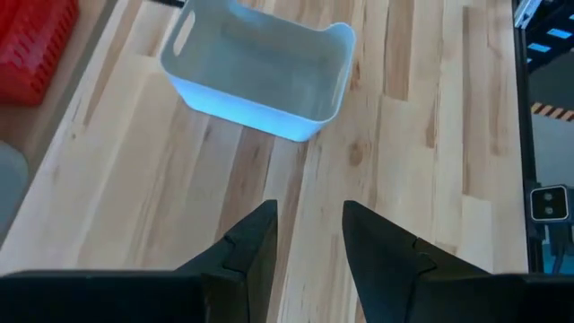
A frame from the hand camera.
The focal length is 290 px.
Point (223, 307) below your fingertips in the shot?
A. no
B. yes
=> B
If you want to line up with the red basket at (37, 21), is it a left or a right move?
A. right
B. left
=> B
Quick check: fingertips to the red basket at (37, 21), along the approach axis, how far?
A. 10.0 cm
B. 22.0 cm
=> A
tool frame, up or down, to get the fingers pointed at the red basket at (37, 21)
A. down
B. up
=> B
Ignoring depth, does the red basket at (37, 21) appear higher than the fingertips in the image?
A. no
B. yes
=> B
